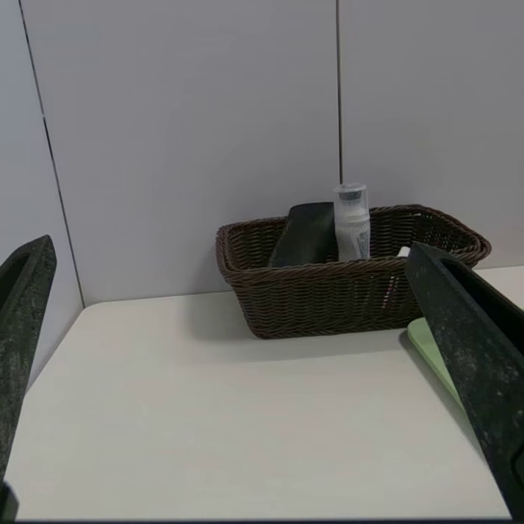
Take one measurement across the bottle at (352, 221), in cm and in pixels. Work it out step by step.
Real span ≈ 3.9 cm
Edges: (334, 222), (369, 221)
Span in pixels = √((369 − 334)² + (222 − 221)²) = 35 px
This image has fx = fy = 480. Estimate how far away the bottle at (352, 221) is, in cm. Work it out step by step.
Depth = focal length × real span ÷ span in pixels = 480 × 3.9 ÷ 35 = 53.5 cm
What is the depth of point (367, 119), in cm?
62.7
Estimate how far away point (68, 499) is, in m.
0.37
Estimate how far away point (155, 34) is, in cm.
60.7
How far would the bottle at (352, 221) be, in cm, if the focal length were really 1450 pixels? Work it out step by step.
Depth = focal length × real span ÷ span in pixels = 1450 × 3.9 ÷ 35 = 161.6 cm
